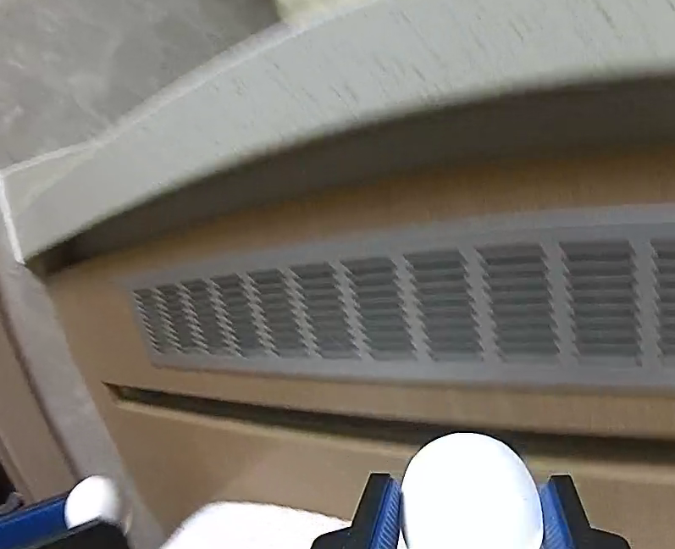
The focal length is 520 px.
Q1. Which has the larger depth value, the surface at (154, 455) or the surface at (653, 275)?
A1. surface at (154, 455)

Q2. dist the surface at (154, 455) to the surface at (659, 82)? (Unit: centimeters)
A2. 55.2

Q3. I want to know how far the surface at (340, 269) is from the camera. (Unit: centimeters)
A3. 27.5

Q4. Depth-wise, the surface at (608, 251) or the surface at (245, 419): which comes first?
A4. surface at (608, 251)

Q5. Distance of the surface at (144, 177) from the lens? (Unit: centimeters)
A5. 31.4

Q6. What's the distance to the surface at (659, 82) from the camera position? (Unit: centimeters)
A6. 15.6

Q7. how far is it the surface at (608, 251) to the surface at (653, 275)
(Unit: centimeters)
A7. 2.1

